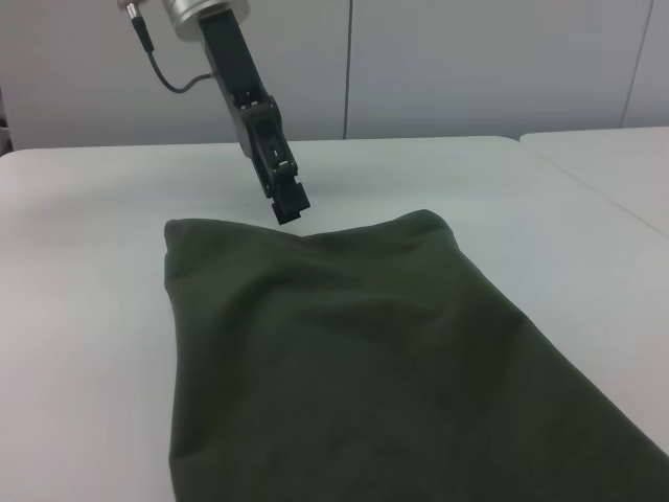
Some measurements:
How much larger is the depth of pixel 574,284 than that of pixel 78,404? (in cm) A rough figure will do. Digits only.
13

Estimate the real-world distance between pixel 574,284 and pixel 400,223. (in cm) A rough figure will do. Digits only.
15

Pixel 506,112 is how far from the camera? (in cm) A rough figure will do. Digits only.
85

